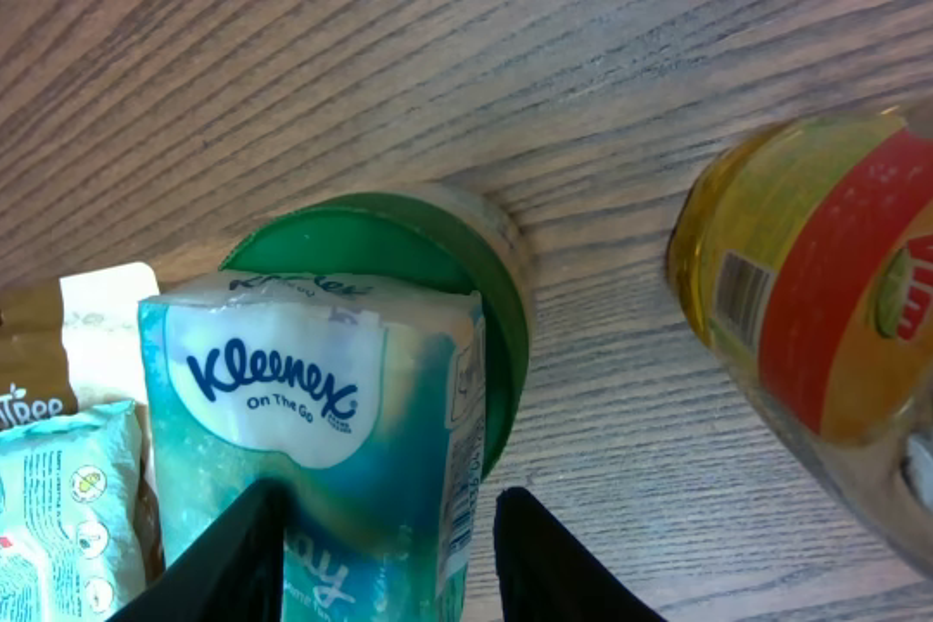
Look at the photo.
If the picture stays fixed, which way must the frame move to put the teal plastic Kleenex tissue pack seen at column 318, row 389 in the centre, left or right?
left

Which way in the image should the yellow Vim bottle seen at column 818, row 275 be dragged so it ends up nearer the teal plastic Kleenex tissue pack seen at column 318, row 389, left or right?
left

Does moving the yellow Vim bottle seen at column 818, row 275 to the image centre require increasing its x-coordinate?
no

